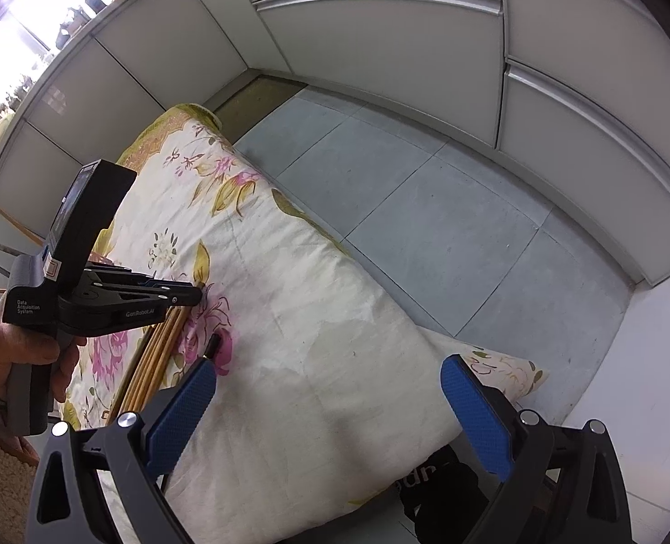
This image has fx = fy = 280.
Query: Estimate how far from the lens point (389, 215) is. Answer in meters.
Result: 0.581 meters
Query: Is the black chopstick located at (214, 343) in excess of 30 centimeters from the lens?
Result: No
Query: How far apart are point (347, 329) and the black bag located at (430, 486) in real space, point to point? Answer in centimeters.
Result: 32.7 centimeters
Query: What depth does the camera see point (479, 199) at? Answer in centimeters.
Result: 52.6 centimeters
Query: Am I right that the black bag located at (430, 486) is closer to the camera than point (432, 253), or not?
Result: Yes
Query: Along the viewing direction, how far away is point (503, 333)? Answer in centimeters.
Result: 42.5 centimeters
